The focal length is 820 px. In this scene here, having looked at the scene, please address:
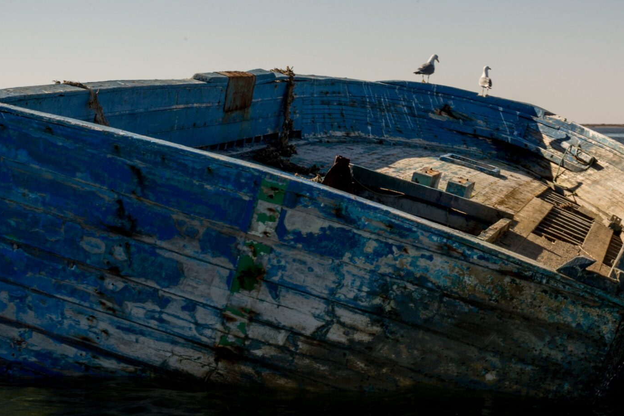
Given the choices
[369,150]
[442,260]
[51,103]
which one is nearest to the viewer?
[442,260]

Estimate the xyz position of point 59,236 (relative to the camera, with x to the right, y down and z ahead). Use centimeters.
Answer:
(-161, 18, 524)

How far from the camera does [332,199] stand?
489 cm

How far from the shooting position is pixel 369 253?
4.95 metres

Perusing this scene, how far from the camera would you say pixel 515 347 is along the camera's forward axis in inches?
200

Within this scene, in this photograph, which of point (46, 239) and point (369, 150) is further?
point (369, 150)

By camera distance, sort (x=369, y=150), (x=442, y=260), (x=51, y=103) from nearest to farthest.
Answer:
(x=442, y=260) → (x=51, y=103) → (x=369, y=150)

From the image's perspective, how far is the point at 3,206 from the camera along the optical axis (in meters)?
5.26

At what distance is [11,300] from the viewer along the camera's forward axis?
538 cm

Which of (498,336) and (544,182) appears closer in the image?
(498,336)

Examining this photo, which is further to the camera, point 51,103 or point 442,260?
point 51,103

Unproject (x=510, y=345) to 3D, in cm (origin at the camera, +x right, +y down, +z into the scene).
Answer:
(124, 86, 506)

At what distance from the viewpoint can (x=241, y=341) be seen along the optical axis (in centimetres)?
524

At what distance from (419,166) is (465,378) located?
581cm

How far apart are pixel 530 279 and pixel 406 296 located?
75cm

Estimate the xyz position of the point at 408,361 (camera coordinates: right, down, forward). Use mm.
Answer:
(609, 974, 5139)

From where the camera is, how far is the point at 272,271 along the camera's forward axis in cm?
504

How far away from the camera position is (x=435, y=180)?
8.41 metres

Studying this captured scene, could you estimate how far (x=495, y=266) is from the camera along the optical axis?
488 centimetres

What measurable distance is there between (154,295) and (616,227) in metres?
6.04

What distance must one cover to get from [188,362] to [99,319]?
647 millimetres

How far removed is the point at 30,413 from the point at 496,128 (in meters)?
10.1

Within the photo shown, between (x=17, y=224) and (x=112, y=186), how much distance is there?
2.33 feet
